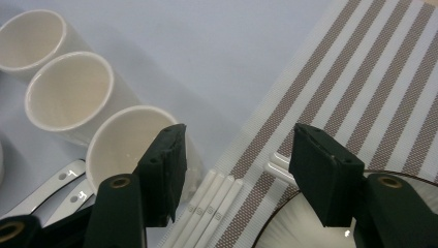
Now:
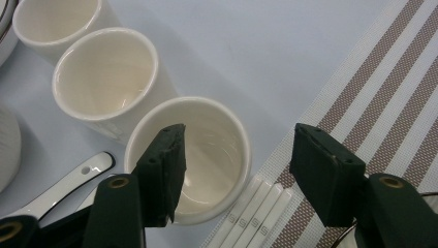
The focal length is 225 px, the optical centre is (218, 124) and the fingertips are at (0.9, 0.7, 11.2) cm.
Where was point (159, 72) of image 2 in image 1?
[115, 86]
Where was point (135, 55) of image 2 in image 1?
[94, 73]
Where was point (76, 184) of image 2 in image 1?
[54, 189]
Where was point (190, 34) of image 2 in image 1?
[153, 49]
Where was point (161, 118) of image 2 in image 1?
[118, 124]
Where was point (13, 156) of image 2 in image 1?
out of view
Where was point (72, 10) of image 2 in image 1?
[44, 36]
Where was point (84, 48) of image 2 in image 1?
[49, 71]
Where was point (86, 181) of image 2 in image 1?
[63, 186]
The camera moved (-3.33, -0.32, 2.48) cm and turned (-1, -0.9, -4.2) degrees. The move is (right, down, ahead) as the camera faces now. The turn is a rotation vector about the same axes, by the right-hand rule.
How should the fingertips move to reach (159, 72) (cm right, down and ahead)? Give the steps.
In image 1: (115, 86)
Lens distortion: small
Corrected for the turn = (115, 86) rotated by (1, 0.9, 4.2) degrees = (122, 75)
Parallax in x = 122 − 159 = -37 px
Pixels from centre = 122 − 218 = -96 px
Depth = (focal length × move right − pixels from centre × move ahead) / parallax = (225 × (-3.33) − (-96) × 2.48) / (-37) = (-749.25 − (-238.08)) / (-37) = -511.17 / (-37) = 13.8 cm
Right of the camera = (x − centre x) × depth / focal length = (159 − 218) × 13.8 / 225 = -3.6 cm
Down from the camera = (y − centre y) × depth / focal length = (72 − 124) × 13.8 / 225 = -3.2 cm
Offset = (right, down, depth) − fingertips = (-3.6, -3.2, 13.8) − (0.9, 0.7, 11.2) = (-4.5, -3.9, 2.6) cm
If I closed now, would that point be between the fingertips? no
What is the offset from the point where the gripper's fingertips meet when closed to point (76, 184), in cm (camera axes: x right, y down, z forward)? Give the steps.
In image 1: (54, 189)
Lens distortion: small
Corrected for the turn = (54, 189) rotated by (1, 0.9, 4.2) degrees = (56, 172)
Parallax in x = 56 − 76 = -20 px
Pixels from centre = 56 − 218 = -162 px
Depth = (focal length × move right − pixels from centre × move ahead) / parallax = (225 × (-3.33) − (-162) × 2.48) / (-20) = (-749.25 − (-401.76)) / (-20) = -347.49 / (-20) = 17.4 cm
Right of the camera = (x − centre x) × depth / focal length = (76 − 218) × 17.4 / 225 = -11.0 cm
Down from the camera = (y − centre y) × depth / focal length = (184 − 124) × 17.4 / 225 = 4.6 cm
Offset = (right, down, depth) − fingertips = (-11.0, 4.6, 17.4) − (0.9, 0.7, 11.2) = (-11.9, 3.9, 6.2) cm
If I closed now, would that point be between the fingertips? no
